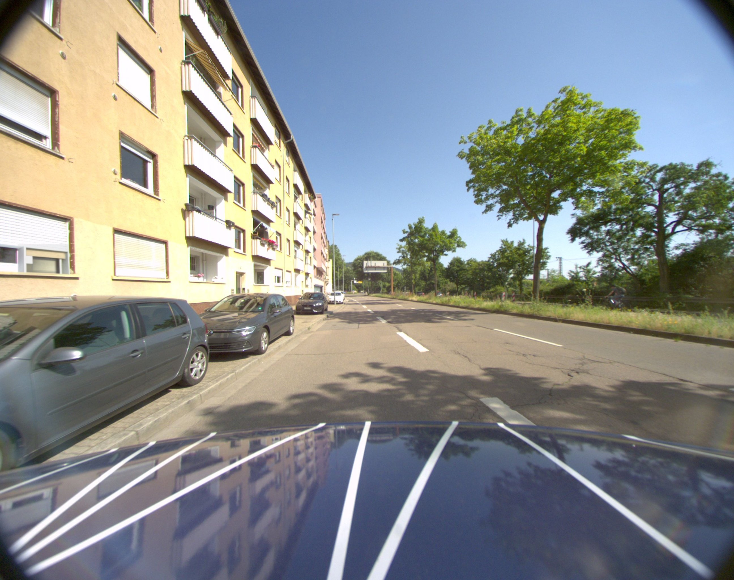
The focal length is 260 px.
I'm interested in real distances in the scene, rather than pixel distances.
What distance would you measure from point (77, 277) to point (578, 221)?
28.9 meters

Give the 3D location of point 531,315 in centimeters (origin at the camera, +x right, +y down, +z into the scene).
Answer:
(761, 107, 1204)

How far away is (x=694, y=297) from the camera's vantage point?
1934 centimetres

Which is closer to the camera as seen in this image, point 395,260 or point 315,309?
point 315,309

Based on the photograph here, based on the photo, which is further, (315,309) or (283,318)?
(315,309)

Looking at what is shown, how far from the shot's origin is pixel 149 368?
3.18 meters

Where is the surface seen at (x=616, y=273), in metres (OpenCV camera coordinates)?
(22.45, -1.75, 23.35)

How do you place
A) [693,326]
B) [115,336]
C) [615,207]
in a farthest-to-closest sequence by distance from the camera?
[615,207] > [693,326] > [115,336]

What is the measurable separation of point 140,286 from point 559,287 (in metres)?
32.9

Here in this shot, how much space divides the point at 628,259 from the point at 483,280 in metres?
25.1

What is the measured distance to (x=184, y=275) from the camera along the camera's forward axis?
9.90m

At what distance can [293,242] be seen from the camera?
82.3 ft

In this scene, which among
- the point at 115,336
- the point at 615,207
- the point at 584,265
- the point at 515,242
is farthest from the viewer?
the point at 515,242

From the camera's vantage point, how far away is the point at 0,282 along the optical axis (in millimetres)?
4928

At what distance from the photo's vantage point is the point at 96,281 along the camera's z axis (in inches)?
263

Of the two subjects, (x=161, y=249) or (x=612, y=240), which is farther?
(x=612, y=240)

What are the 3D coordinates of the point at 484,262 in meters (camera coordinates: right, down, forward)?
(20.93, -5.51, 46.56)

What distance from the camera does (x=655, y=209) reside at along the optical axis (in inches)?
753

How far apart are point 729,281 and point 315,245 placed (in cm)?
3840

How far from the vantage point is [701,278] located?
18.4 metres

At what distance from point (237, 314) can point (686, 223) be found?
28509mm

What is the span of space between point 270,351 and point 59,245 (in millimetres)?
5323

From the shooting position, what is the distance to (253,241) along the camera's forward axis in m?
15.5
